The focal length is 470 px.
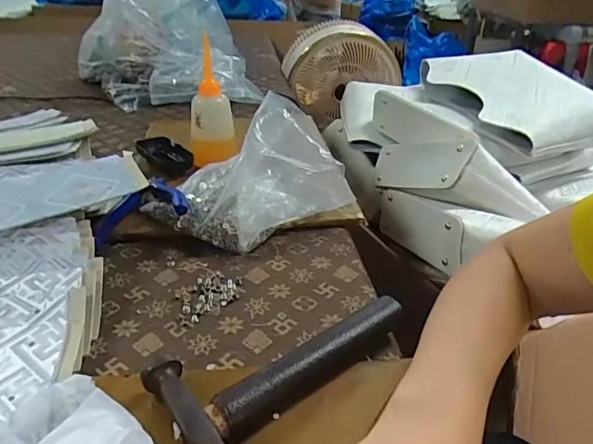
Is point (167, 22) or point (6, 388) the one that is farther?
point (167, 22)

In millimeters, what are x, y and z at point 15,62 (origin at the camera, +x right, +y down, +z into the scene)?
(-769, -436, 1272)

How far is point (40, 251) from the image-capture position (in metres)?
0.456

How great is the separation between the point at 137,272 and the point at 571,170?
2.823ft

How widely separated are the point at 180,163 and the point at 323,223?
0.790 ft

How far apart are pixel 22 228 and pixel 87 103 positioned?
620 mm

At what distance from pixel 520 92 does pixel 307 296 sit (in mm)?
706

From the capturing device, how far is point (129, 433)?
264 millimetres

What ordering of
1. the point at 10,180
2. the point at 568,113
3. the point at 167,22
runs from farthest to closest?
1. the point at 167,22
2. the point at 568,113
3. the point at 10,180

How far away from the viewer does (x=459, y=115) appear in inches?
34.90

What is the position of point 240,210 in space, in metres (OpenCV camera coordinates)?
(-0.062, -0.013, 0.527)

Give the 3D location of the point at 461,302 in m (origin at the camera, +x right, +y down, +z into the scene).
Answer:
(0.122, 0.059, 0.351)

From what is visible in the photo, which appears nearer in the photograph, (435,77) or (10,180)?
(10,180)

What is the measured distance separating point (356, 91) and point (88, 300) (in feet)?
2.951

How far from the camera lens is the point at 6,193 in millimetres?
497

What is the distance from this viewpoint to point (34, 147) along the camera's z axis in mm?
589

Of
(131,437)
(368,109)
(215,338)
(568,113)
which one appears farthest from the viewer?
(368,109)

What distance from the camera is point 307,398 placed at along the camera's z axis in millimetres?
357

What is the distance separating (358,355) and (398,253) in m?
0.482

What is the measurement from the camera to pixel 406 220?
0.818 m

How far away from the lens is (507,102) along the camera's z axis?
2.896ft

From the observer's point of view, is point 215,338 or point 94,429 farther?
point 215,338

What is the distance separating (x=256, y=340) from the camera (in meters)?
0.421
